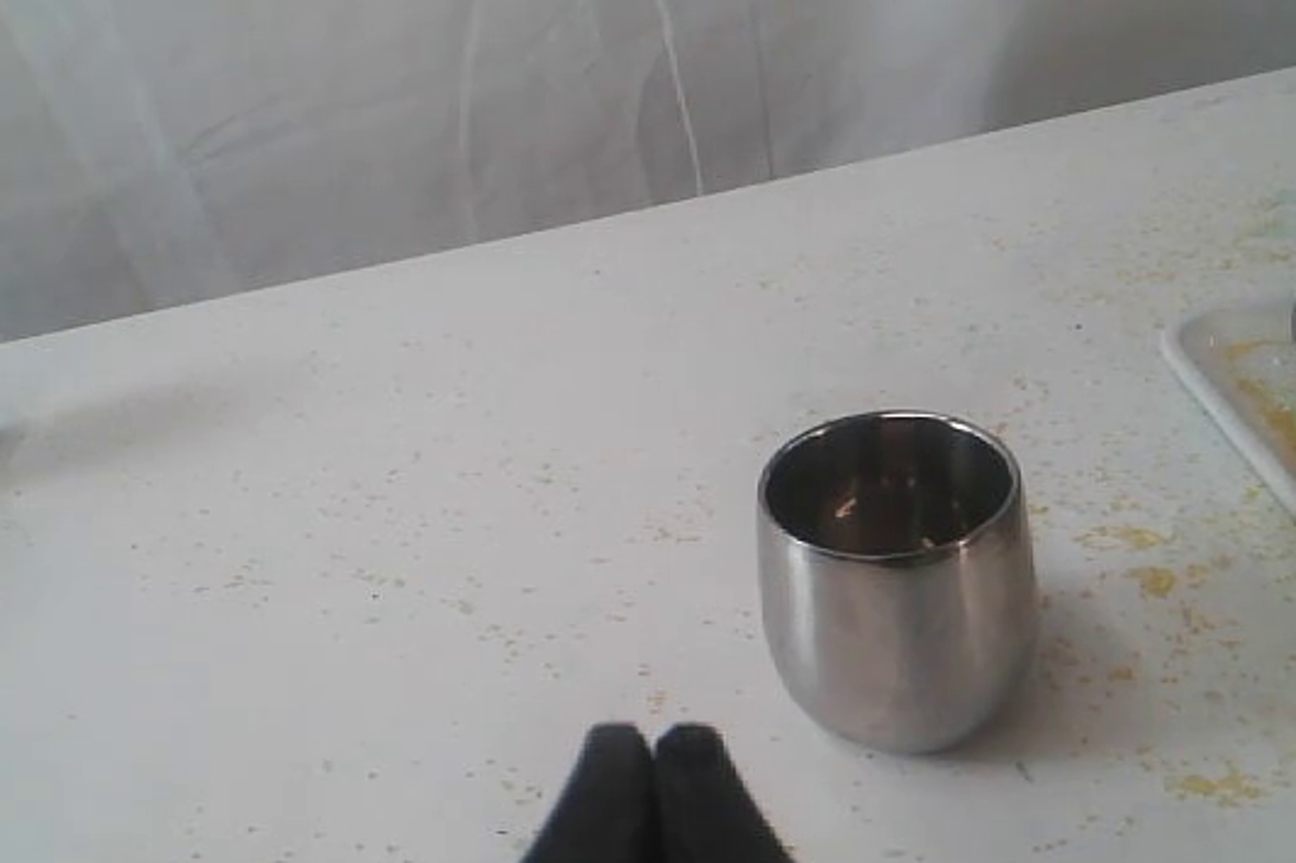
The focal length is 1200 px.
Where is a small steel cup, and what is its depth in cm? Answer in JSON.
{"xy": [863, 654], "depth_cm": 29.7}
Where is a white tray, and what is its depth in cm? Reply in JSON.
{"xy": [1231, 352], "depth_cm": 46.1}
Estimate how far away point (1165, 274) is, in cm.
52.8
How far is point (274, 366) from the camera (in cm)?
62.2
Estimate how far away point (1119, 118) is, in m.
0.695
